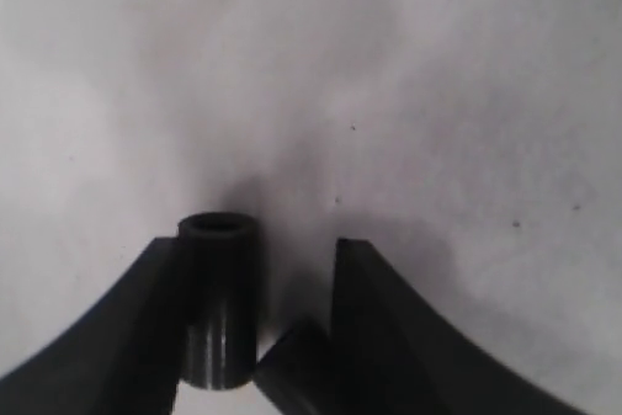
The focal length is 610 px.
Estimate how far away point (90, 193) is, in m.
0.14
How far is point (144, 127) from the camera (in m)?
0.14
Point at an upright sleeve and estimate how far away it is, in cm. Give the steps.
Pixel: (221, 297)
Edge pixels: (220, 213), (220, 389)
Size in the image = 389 - 213 = 176 px
True size ≈ 3.4 cm
Depth = focal length × true size / size in the image = 610 × 3.4 / 176 = 11.8 cm
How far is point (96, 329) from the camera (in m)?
0.08
